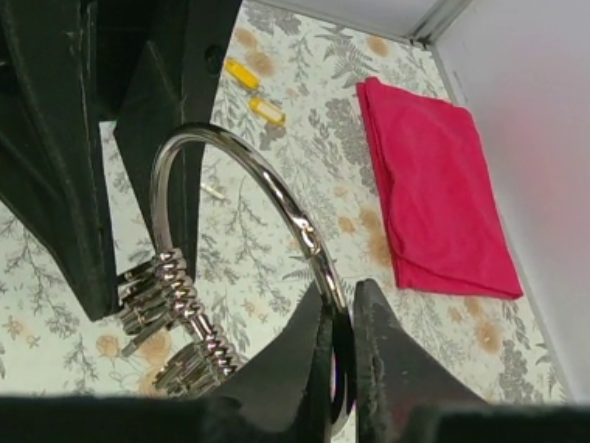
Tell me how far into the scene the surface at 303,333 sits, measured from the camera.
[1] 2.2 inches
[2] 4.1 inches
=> 2
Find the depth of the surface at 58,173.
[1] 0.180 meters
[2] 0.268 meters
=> 1
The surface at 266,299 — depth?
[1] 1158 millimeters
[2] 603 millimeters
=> 2
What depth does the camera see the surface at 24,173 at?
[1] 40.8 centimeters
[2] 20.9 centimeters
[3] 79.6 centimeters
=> 2
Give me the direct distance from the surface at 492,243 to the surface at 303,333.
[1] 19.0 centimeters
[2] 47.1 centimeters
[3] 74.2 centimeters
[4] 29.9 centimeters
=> 3
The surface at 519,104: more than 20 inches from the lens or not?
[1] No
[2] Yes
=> 2
